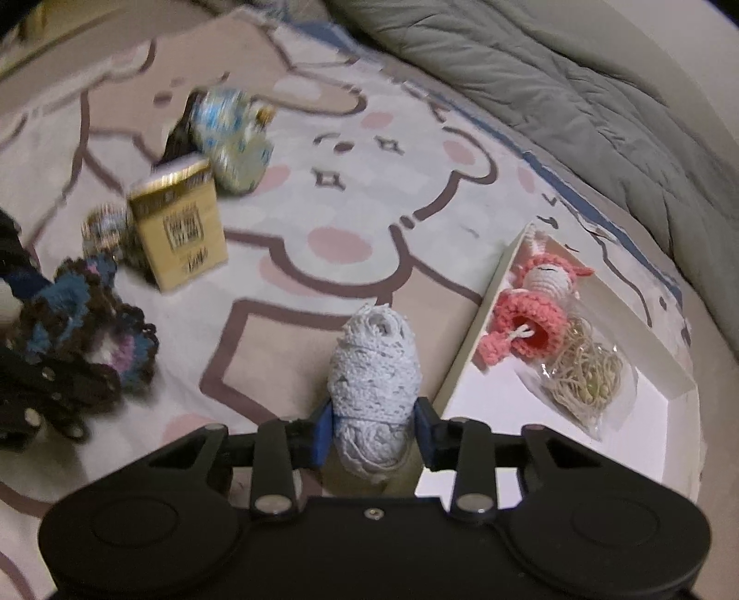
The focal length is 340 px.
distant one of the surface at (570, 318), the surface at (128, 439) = surface at (570, 318)
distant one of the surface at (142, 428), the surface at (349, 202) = surface at (349, 202)
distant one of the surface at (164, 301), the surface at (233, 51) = surface at (233, 51)
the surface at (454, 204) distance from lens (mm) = 329
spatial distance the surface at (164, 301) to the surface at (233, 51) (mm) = 419
